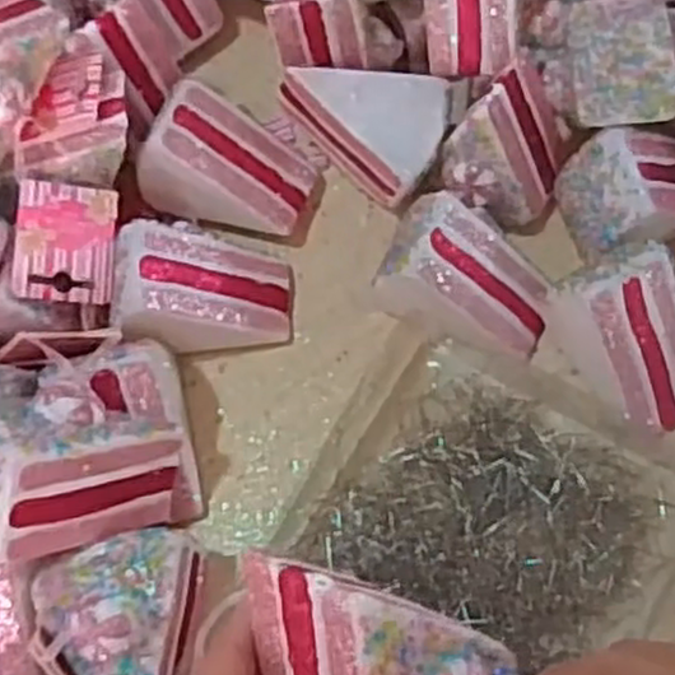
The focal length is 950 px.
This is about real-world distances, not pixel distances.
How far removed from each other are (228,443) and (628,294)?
221mm

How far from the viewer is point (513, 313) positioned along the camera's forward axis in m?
0.494

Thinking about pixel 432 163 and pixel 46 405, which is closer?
pixel 46 405

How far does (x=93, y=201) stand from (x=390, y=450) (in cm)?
20.2

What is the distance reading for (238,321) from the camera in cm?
51.3

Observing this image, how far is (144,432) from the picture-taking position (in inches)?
18.10

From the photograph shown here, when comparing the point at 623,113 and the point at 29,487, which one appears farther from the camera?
the point at 623,113

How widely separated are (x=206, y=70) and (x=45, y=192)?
156 millimetres

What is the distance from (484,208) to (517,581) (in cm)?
19.5

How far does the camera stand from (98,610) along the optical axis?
16.63 inches

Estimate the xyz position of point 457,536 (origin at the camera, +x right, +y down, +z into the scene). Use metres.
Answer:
(0.060, 0.097, 0.467)

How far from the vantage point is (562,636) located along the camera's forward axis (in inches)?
17.36

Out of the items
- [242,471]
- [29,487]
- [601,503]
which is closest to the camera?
[29,487]

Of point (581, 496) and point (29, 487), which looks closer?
point (29, 487)

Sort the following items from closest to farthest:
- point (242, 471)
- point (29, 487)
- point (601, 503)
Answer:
point (29, 487)
point (601, 503)
point (242, 471)

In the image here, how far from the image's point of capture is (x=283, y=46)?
1.738ft

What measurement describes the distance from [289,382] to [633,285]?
191mm

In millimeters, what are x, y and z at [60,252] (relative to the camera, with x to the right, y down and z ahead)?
(-137, -44, 504)

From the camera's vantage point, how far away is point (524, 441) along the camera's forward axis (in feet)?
1.579

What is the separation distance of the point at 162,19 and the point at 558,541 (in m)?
0.386

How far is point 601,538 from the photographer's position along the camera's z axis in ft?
1.499

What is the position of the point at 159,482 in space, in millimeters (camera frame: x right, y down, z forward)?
(-82, 68, 475)

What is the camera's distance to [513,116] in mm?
478
